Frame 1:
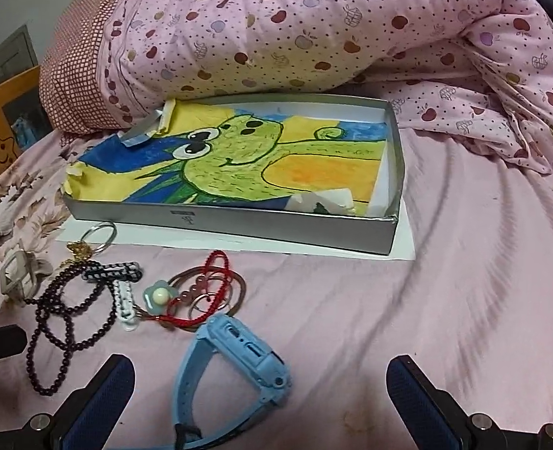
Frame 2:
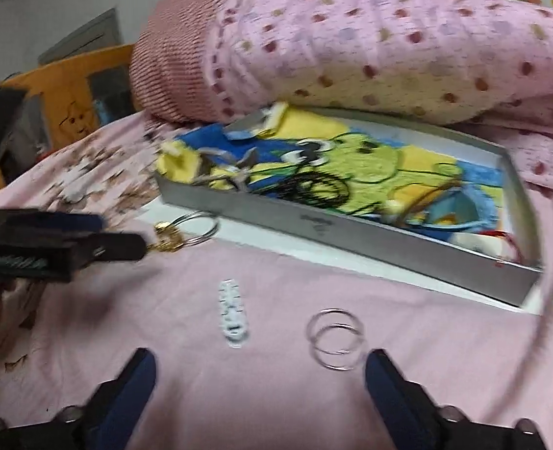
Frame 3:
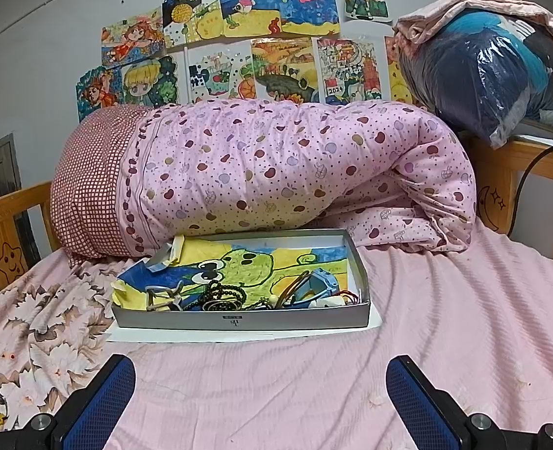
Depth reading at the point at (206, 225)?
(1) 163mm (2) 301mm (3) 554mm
3
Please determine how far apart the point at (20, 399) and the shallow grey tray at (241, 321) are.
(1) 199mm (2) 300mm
2
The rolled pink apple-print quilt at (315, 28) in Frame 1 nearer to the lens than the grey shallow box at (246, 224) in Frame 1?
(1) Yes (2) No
2
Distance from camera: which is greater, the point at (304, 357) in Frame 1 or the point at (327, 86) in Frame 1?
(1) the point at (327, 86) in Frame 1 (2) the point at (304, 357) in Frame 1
1
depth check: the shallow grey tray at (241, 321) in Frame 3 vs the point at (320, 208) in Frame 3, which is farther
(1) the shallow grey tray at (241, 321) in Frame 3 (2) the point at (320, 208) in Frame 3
2
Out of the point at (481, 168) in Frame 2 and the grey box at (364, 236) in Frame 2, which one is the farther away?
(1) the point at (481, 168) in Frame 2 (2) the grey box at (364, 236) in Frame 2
1
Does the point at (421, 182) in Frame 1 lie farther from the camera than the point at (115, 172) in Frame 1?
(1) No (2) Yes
1
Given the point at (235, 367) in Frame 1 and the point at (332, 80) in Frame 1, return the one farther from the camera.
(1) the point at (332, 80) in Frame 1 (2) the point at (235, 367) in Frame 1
1
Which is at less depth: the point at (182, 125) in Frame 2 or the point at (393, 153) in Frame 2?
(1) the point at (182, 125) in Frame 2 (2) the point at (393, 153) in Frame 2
2
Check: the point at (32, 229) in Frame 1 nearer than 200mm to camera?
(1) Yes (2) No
2
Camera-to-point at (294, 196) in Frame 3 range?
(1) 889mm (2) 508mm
2
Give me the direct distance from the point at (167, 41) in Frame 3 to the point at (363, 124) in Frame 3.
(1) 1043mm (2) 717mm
1
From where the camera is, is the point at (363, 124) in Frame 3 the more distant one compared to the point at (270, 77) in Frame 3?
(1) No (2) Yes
1
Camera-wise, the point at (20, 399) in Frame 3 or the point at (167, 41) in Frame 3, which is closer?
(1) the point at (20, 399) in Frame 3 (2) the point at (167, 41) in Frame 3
1
